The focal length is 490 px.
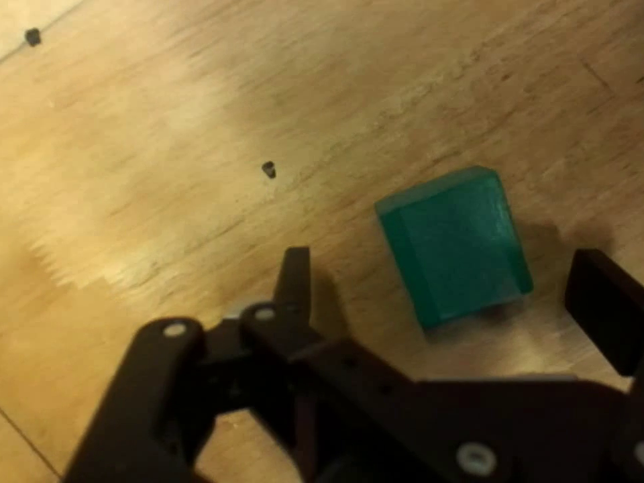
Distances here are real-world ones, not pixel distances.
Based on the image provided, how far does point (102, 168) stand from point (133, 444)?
125mm

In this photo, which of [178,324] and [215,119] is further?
[215,119]

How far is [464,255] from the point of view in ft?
0.47

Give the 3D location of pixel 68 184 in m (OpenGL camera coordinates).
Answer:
(-0.089, 0.020, -0.180)

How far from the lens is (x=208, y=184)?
0.575 ft

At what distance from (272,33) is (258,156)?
0.133 ft

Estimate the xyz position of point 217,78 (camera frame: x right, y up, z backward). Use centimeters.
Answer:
(-3.5, 5.5, -17.0)

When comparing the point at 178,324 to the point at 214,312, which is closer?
the point at 178,324

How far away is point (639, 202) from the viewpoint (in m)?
0.16

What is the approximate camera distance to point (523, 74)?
15.9cm

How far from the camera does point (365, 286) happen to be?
0.571ft

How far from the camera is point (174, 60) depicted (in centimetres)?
17.0

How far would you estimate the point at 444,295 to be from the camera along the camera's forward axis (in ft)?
0.47

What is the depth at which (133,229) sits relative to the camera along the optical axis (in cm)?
18.0

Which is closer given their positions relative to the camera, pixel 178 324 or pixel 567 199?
pixel 178 324

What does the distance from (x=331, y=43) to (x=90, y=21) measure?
3.21 inches

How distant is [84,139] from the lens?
0.582ft

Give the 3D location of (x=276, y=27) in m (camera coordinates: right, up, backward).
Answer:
(-0.015, 0.071, -0.165)

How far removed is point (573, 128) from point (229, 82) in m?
0.12

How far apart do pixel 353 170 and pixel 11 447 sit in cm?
17.0

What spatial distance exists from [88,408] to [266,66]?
14.2 centimetres
